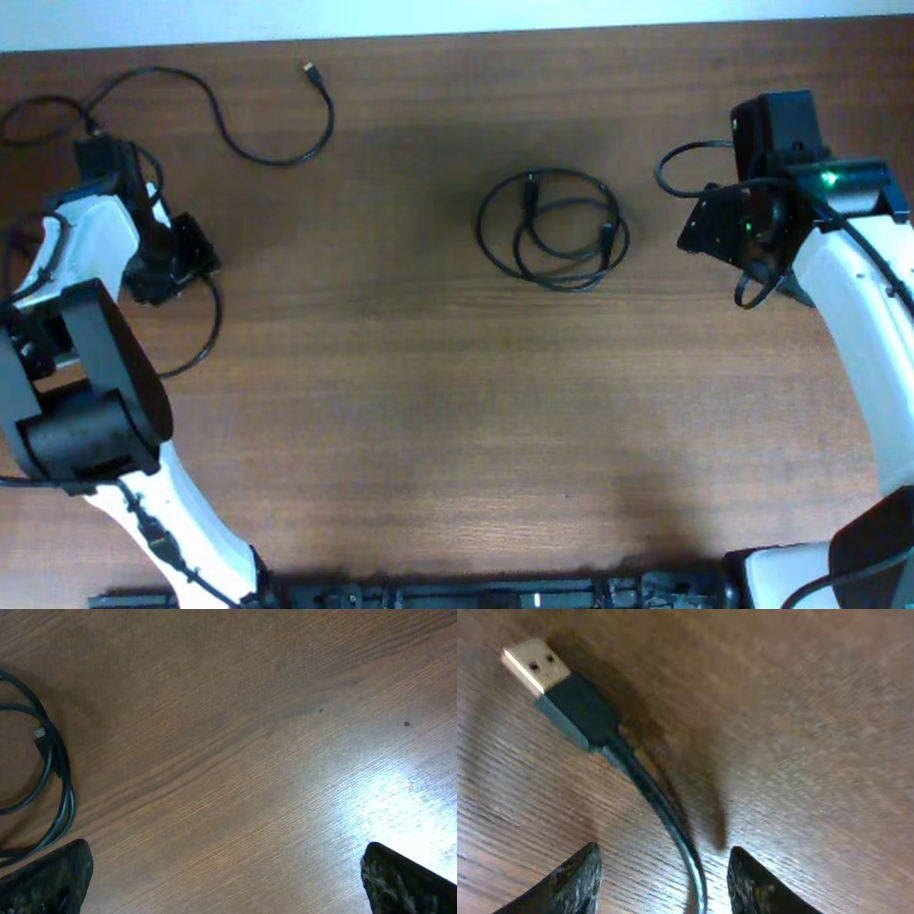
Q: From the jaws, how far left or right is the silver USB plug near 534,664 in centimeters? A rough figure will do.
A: From here, 4cm to the left.
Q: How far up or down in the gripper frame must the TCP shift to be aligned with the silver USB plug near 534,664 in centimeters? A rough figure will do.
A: Roughly 6cm up.
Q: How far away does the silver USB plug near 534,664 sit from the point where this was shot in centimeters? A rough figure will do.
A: Maybe 7cm.
